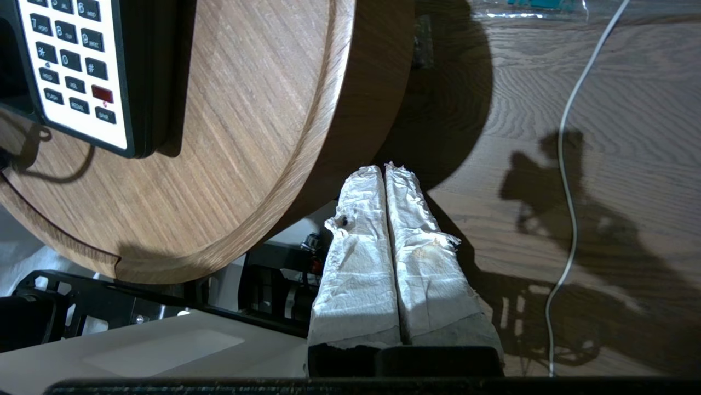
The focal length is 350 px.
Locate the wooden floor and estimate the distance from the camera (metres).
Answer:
(602, 137), 0.638 metres

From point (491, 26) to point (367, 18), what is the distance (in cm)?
58.5

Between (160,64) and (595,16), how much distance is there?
67.2cm

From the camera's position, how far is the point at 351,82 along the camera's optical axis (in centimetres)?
19.2

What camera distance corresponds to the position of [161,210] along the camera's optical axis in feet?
0.847

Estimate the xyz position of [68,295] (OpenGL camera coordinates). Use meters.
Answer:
(-0.409, -0.141, -0.507)

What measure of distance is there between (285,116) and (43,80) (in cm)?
14.8

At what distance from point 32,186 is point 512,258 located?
0.770m

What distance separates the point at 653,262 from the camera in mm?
654

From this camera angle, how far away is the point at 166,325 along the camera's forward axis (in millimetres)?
380

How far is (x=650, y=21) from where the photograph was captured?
0.572m

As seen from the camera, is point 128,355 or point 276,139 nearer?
point 276,139

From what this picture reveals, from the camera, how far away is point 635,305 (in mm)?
681

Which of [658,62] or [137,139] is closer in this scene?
[137,139]

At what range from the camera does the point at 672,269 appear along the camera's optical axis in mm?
647

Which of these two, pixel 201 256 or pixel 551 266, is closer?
pixel 201 256

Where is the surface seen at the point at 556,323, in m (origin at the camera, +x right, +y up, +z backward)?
(0.437, -0.265, -0.741)

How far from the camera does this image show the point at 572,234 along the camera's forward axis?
2.271 ft
